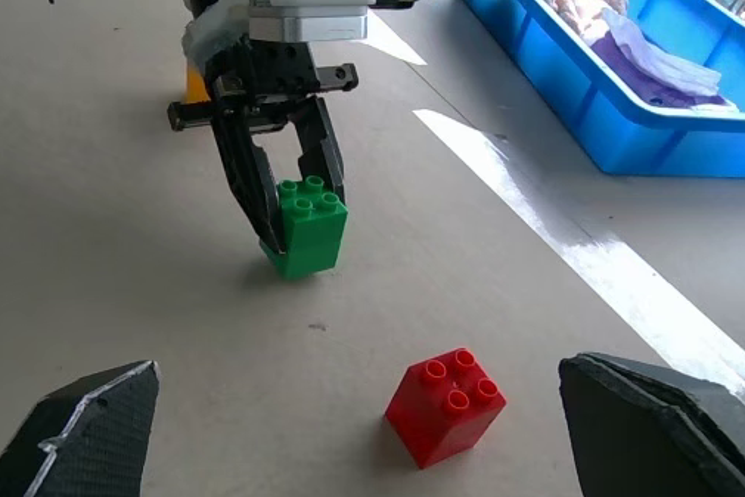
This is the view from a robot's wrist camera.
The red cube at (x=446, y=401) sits 22.2 centimeters from the camera.
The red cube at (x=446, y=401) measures 4.5 centimeters across.
